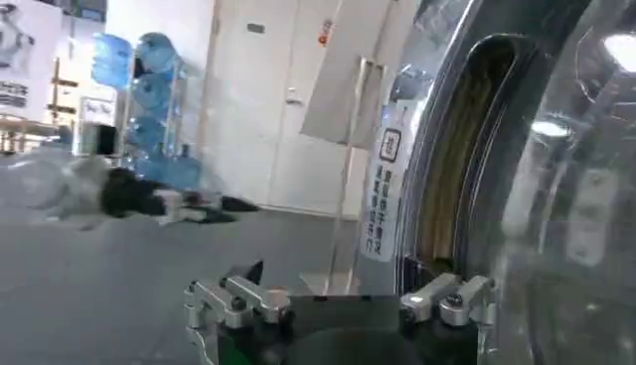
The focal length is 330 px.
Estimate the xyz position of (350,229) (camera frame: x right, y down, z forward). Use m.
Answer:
(0.255, 0.366, 2.975)

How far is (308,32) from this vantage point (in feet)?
11.228

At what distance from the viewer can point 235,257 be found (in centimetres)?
178.0

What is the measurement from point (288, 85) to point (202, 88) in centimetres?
85.7

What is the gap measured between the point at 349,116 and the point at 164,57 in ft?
6.610

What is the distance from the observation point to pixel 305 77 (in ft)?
11.362

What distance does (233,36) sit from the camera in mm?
3216

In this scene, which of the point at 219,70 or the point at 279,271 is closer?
the point at 279,271

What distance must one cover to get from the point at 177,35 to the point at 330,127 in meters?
2.396

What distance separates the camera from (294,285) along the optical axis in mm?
1515

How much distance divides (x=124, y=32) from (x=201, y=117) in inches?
38.11

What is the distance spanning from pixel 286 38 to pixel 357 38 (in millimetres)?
2245

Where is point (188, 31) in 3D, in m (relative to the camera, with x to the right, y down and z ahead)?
(-1.259, -1.487, 3.077)

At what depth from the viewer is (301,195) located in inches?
142.94

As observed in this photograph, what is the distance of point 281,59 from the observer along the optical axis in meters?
3.374

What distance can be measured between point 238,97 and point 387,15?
7.278 ft

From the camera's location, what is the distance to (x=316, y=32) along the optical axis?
11.312 ft

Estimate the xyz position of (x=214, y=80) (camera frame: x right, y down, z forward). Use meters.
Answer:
(-1.055, -1.059, 3.211)

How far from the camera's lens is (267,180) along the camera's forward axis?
11.461ft

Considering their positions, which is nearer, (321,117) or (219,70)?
(321,117)

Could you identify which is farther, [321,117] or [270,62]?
[270,62]
